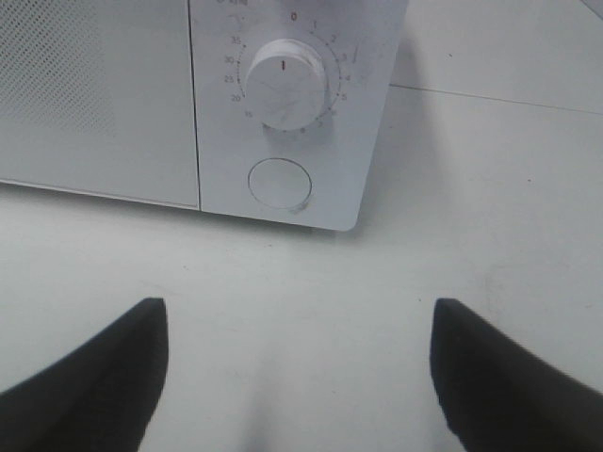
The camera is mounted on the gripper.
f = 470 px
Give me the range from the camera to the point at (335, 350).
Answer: The camera is 23.5 cm from the point at (335, 350).
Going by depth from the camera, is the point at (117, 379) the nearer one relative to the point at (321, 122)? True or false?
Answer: True
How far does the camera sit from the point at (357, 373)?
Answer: Looks like 22.7 cm.
